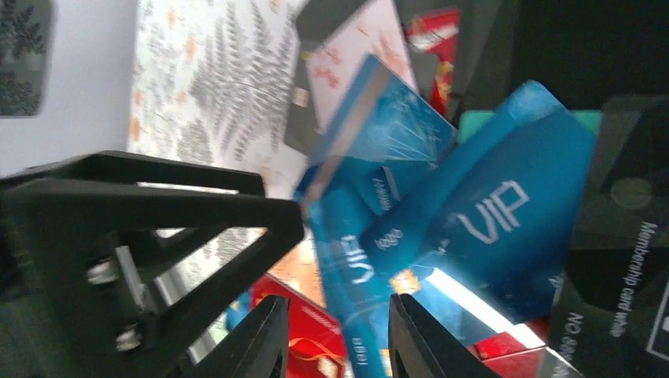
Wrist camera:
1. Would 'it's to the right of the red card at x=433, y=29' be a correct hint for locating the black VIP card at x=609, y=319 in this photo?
yes
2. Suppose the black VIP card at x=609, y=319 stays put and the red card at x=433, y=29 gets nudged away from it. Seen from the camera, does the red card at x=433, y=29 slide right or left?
left
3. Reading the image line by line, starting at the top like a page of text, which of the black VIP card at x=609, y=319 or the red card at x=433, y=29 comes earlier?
the red card
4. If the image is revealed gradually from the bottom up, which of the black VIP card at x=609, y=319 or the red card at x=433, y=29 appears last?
the red card
